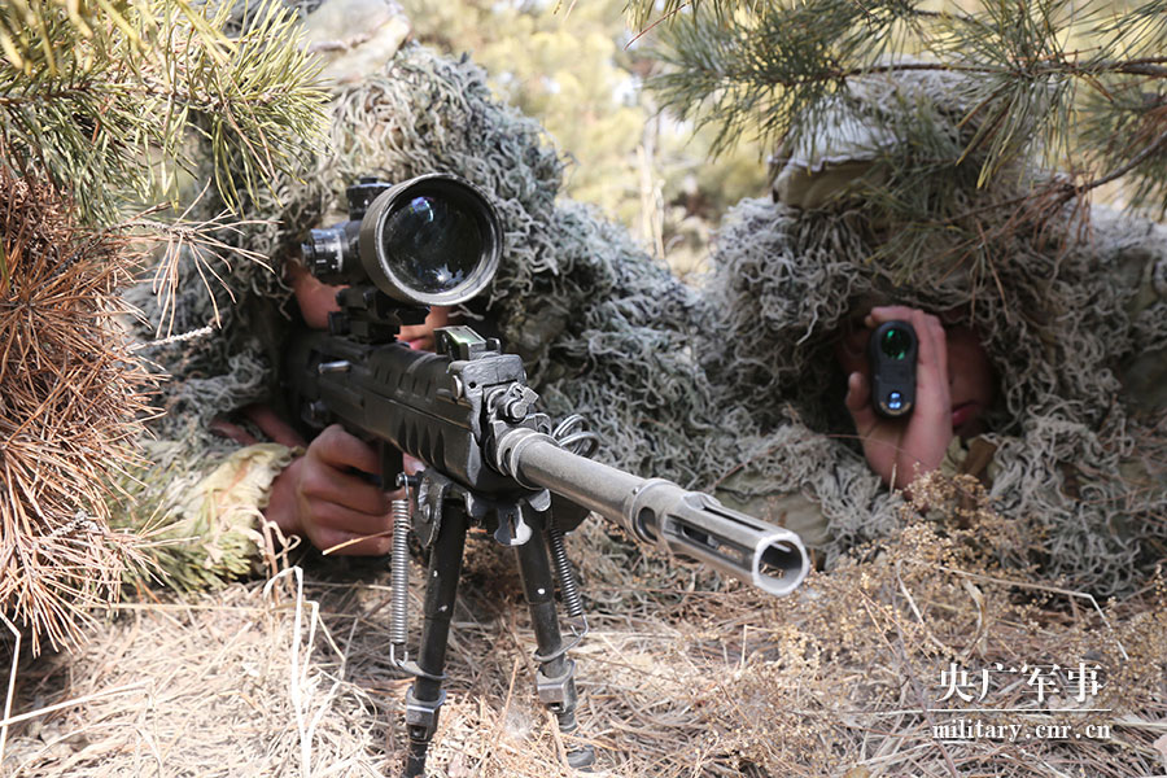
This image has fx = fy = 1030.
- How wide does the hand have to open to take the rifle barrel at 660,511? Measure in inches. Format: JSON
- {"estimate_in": 1.0}
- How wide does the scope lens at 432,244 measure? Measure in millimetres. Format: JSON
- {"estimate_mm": 54}
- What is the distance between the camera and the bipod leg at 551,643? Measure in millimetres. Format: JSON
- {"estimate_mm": 566}
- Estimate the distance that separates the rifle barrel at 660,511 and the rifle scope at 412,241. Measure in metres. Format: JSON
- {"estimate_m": 0.251}
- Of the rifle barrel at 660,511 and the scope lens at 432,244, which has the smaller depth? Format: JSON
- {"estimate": "rifle barrel"}
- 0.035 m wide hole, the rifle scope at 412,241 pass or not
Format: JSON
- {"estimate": false}
